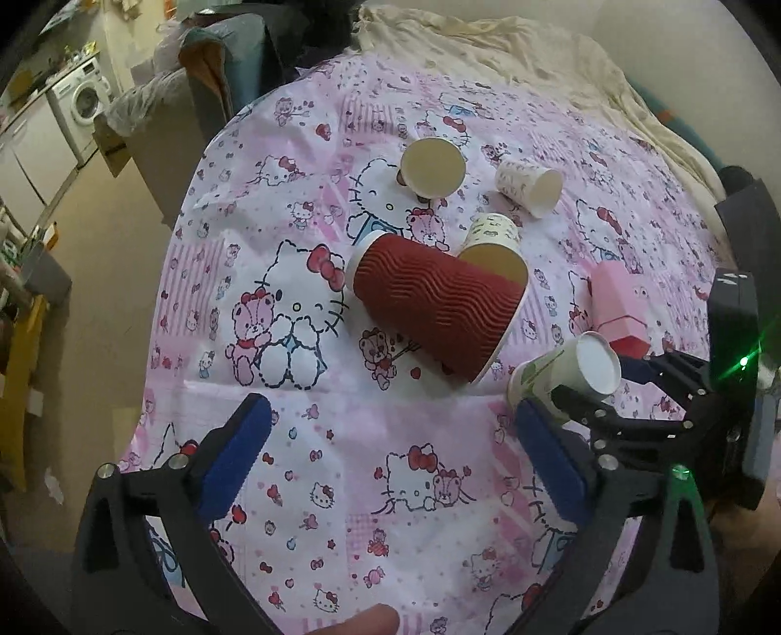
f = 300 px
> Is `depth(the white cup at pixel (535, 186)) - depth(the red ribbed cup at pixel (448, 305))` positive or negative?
positive
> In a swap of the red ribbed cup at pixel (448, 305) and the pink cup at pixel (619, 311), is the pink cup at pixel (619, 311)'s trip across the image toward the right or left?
left
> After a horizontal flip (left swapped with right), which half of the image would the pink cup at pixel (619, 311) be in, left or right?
left
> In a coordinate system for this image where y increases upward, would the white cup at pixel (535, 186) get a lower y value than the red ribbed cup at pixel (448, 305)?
no
